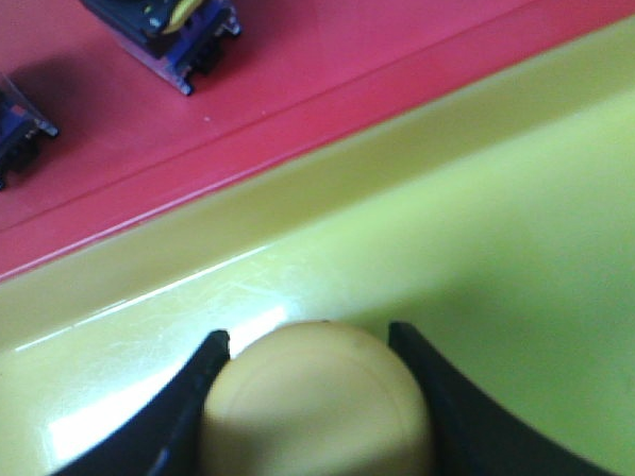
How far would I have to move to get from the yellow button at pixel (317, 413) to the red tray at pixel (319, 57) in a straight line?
12.9cm
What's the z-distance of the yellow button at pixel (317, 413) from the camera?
8.2cm
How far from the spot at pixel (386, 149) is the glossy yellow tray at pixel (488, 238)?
4.4cm
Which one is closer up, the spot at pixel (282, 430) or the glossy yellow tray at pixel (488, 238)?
the spot at pixel (282, 430)
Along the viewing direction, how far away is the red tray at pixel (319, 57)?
17.6cm
